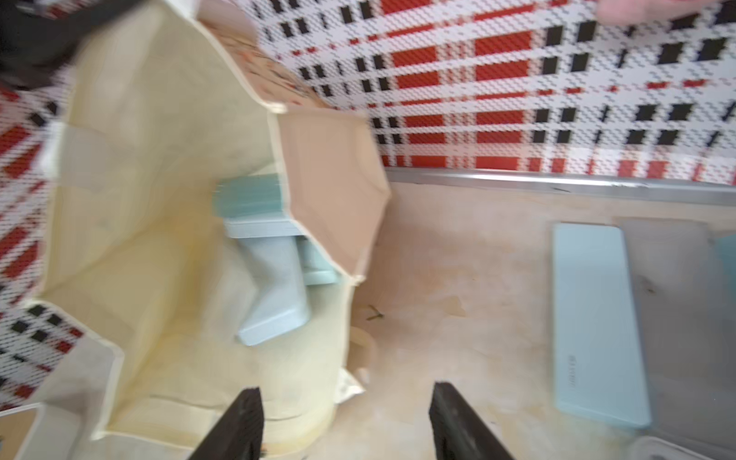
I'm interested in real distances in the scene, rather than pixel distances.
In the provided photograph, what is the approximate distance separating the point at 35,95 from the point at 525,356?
0.784m

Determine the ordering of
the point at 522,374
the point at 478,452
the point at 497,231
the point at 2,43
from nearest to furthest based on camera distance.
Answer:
the point at 478,452 < the point at 2,43 < the point at 522,374 < the point at 497,231

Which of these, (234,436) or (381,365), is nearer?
(234,436)

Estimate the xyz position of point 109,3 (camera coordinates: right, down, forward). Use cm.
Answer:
(-16.5, -13.4, 18.6)

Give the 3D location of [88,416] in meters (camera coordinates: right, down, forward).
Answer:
(-0.402, 0.250, 0.405)

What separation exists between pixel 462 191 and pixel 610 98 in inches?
7.96

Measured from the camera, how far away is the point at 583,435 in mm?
284

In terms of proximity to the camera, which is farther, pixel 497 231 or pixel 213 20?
pixel 497 231

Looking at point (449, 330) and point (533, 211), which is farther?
point (533, 211)

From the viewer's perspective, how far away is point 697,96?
0.381m

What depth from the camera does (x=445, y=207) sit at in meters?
0.493

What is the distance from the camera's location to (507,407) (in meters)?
0.306

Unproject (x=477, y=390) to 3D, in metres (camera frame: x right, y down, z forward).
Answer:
(0.110, 0.152, 0.321)

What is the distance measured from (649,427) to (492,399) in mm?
116

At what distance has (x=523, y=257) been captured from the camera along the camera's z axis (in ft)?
1.328

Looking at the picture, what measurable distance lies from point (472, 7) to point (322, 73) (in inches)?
9.61

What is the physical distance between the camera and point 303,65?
52.7 centimetres

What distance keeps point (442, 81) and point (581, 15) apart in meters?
0.164

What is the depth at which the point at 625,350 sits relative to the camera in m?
0.299

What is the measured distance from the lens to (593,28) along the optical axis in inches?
14.45

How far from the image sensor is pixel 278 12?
0.472 m

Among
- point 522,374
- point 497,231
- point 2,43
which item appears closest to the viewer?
point 2,43

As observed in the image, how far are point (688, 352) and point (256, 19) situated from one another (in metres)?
0.651
